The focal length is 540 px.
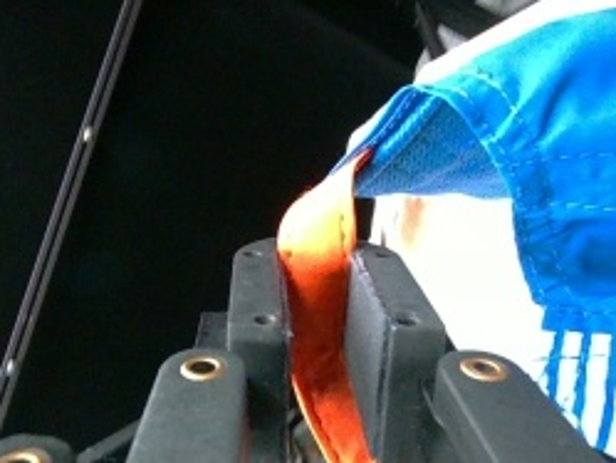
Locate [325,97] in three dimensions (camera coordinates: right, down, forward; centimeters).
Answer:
(4.8, -39.1, 159.8)

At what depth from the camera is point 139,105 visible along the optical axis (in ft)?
4.367

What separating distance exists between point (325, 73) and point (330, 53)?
0.069 metres

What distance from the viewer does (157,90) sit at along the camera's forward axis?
1359 mm

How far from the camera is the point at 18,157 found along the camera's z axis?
1.180 metres

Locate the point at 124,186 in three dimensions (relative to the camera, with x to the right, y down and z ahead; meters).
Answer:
(-0.447, -0.109, 1.284)

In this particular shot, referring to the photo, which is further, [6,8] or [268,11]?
[268,11]

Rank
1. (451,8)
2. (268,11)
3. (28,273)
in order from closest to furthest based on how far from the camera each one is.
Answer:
(28,273), (268,11), (451,8)

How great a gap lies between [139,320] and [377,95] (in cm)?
97.7

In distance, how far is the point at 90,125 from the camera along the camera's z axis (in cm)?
125.3

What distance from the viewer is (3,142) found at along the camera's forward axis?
1.171 meters

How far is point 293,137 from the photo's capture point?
5.010 ft

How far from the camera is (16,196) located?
1.167 meters

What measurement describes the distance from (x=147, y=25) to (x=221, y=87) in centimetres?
24.3

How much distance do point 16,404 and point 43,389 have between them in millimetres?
62

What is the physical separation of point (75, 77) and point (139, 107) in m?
0.163

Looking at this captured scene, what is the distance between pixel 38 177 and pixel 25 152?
6.2 cm

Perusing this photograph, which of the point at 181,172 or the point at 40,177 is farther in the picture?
the point at 181,172

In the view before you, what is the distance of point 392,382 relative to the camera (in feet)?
0.263

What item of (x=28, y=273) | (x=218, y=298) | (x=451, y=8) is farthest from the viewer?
(x=451, y=8)

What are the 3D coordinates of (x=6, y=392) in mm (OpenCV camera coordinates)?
(-650, 346, 1096)

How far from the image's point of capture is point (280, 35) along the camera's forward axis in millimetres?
1558
